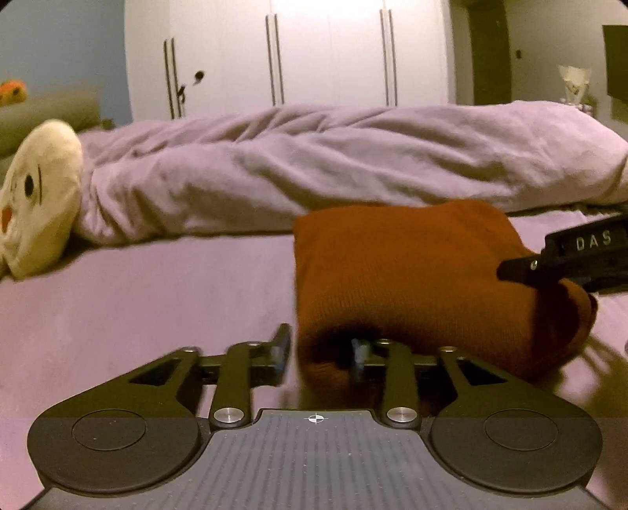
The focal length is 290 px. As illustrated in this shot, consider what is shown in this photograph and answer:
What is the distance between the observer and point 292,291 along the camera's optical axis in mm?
274

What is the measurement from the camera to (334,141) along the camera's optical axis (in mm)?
399

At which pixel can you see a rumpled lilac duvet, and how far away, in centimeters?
(314, 165), 37.5 centimeters

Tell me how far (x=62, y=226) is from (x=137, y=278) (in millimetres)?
209

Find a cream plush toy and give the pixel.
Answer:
[39, 196]

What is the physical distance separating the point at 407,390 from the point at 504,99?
3406 millimetres

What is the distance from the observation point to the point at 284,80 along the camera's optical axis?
1731 millimetres

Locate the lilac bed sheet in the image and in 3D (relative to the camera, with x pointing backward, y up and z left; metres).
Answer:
(137, 306), at (-0.264, -0.050, 0.184)

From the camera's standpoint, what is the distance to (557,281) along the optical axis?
5.16 inches

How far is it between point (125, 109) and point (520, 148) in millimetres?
2451

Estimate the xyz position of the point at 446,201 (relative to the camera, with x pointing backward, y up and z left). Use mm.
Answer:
(-353, 76, -175)

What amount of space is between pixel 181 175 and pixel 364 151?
265 mm

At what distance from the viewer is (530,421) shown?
0.047 metres

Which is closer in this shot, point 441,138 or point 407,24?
point 441,138

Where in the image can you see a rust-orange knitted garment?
[412,275]

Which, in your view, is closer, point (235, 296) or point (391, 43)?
point (235, 296)

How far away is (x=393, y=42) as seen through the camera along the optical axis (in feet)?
5.066

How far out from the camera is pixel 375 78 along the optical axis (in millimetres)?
1694

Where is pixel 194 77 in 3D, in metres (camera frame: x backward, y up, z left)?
(-1.696, 1.311, 0.866)

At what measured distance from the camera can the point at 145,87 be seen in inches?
66.92

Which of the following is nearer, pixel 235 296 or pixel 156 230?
pixel 235 296
